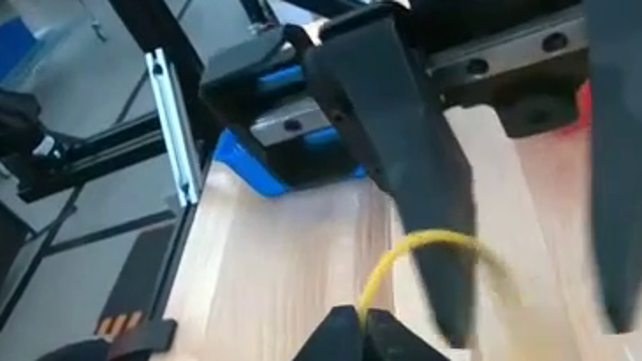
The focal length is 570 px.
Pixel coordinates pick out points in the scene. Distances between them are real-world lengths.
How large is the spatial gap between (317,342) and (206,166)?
0.50 m

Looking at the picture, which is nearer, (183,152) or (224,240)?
(224,240)

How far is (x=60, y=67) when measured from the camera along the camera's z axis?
13.665ft

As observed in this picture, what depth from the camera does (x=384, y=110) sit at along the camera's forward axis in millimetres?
144

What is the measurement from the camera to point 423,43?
16.4cm

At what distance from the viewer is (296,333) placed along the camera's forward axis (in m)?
0.36

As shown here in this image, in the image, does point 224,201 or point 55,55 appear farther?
point 55,55

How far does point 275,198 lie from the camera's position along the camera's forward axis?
0.48 metres

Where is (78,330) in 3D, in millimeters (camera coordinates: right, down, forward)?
(-824, 506, 1875)

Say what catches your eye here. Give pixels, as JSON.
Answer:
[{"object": "yellow rubber band", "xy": [440, 236]}]

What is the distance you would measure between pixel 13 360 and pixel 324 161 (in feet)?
6.87

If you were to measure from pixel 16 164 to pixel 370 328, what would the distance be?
0.68 m

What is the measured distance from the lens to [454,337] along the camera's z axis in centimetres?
11.3

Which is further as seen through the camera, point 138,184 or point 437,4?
point 138,184

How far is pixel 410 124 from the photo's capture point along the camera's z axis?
0.457 ft

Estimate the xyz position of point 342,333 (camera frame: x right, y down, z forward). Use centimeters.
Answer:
(0.3, 2.5, 9.0)

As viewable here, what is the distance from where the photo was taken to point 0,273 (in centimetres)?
224.4

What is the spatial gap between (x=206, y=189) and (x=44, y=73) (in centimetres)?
422.1
